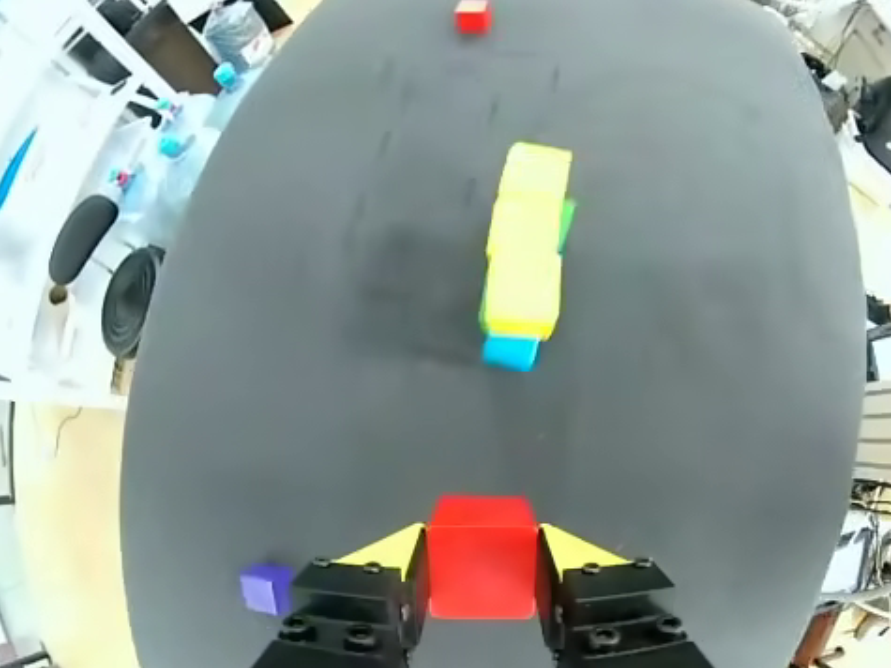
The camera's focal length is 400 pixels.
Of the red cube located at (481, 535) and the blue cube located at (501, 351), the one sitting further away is the blue cube.
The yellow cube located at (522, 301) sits 16.9 centimetres from the camera.
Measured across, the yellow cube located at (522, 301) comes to 3.3 centimetres.
